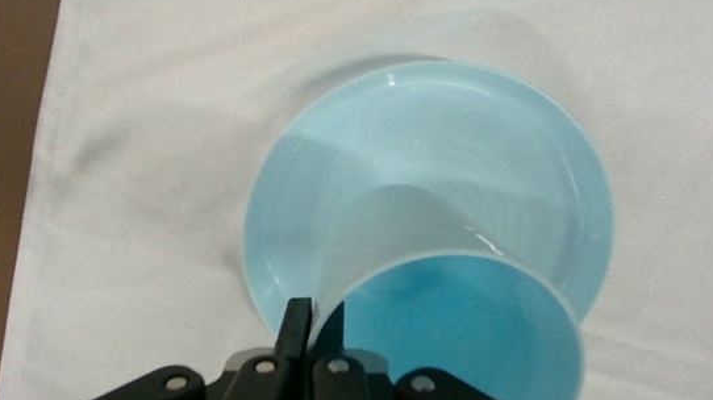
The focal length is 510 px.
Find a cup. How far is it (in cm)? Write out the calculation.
Position in the image: (434, 199)
Opposite edges: (263, 166), (603, 276)
Size in pixels = √((603 − 263)² + (276 − 166)²) = 357 px
Physical size ≈ 18.8 cm
Depth = focal length × physical size / size in pixels = 510 × 18.8 / 357 = 26.9 cm
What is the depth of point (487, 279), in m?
0.218
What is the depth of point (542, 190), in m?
0.260
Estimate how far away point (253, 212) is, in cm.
26.1
